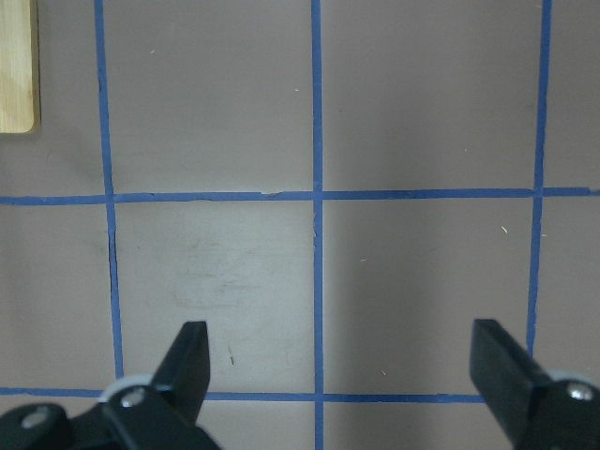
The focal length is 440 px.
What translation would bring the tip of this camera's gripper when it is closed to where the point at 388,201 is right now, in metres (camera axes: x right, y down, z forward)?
(0.078, -0.064, 0.326)

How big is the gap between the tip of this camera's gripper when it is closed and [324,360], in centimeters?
37.0

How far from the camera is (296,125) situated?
48.2 cm

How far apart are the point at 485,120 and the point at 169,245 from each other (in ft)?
1.236

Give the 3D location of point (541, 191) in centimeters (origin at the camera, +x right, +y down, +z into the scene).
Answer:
(25.2, -3.5, 47.3)

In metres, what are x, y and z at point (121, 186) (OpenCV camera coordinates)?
(-0.213, -0.043, 0.502)

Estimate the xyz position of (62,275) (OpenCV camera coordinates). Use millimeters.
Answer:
(-290, 61, 518)

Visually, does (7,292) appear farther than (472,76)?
Yes

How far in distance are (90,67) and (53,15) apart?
70 mm

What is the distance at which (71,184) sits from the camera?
19.88 inches

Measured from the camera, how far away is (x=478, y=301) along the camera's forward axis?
0.489m

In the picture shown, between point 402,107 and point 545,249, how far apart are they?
0.220 metres

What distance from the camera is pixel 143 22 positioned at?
18.90 inches

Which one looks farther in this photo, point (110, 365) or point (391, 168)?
point (110, 365)

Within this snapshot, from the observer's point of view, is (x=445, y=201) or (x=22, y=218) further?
(x=22, y=218)

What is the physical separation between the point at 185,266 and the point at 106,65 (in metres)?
0.242

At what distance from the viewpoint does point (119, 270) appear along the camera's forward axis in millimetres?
513

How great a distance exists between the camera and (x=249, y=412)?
0.522m

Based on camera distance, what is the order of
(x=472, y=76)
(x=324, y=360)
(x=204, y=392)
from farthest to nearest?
(x=324, y=360) > (x=472, y=76) > (x=204, y=392)

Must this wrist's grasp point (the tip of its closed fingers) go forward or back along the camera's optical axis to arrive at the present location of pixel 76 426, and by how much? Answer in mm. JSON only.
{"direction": "back", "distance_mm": 61}

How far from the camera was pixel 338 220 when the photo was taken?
1.610ft

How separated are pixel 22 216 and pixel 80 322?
142mm

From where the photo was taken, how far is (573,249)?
1.565 feet

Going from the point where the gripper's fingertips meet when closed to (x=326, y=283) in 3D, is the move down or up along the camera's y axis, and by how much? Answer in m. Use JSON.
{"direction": "down", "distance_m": 0.029}

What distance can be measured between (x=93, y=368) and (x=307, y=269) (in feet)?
0.944

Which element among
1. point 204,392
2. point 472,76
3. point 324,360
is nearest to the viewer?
point 204,392

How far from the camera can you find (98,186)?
0.503m
